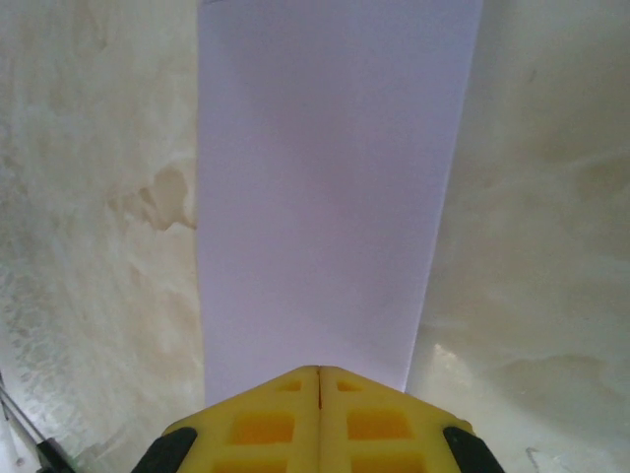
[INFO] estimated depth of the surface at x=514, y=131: 7.9 cm
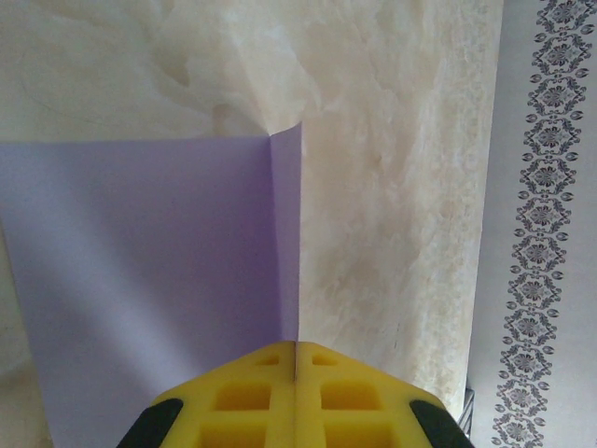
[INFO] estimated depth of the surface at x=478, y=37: 42.2 cm
